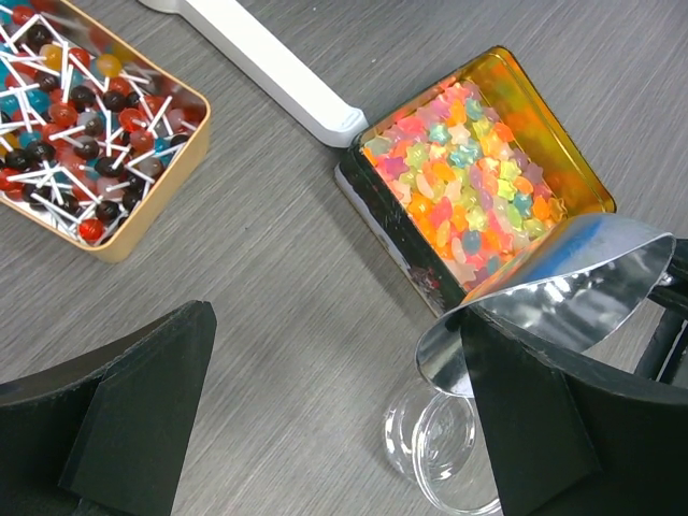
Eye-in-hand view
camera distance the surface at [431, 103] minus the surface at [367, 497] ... 55 mm
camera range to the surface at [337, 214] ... 324 mm
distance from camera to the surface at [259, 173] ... 310 mm
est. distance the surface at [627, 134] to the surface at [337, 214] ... 343 mm
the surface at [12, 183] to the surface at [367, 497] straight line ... 301 mm
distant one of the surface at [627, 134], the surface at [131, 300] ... The surface at [627, 134]
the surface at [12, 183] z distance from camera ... 240 mm
